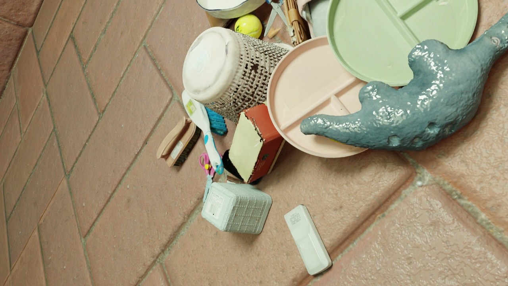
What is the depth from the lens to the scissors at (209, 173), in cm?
90.5
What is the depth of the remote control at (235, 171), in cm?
83.9
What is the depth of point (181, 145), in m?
0.944
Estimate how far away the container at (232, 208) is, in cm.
76.4
